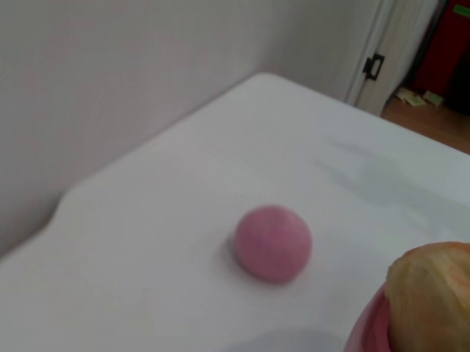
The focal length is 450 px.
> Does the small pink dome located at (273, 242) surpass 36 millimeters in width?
yes
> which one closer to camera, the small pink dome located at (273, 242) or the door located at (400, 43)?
the small pink dome
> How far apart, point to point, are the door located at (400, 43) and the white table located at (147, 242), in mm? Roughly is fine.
~1951 millimeters
